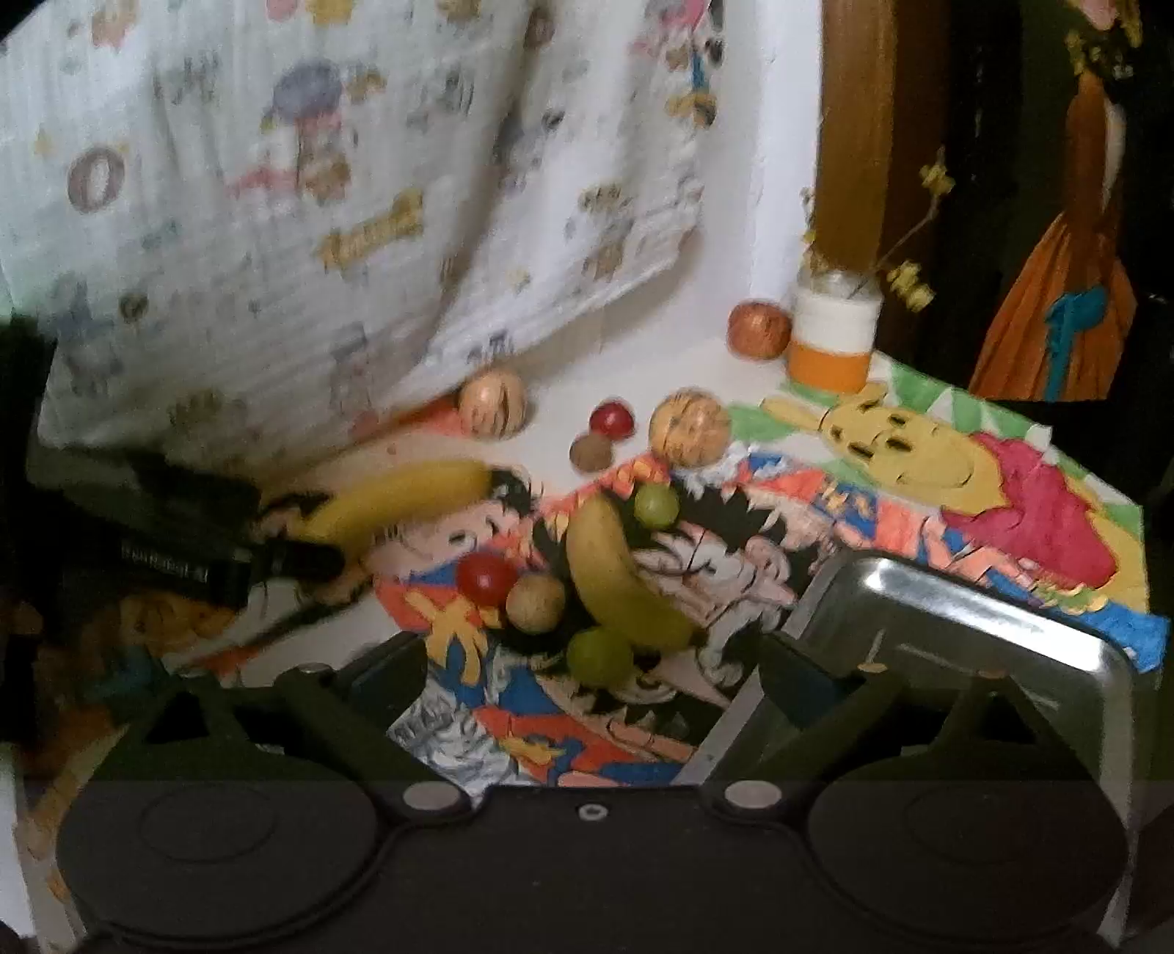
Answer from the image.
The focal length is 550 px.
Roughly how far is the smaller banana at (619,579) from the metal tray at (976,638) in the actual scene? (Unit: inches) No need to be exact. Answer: 8 inches
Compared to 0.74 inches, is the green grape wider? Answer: yes
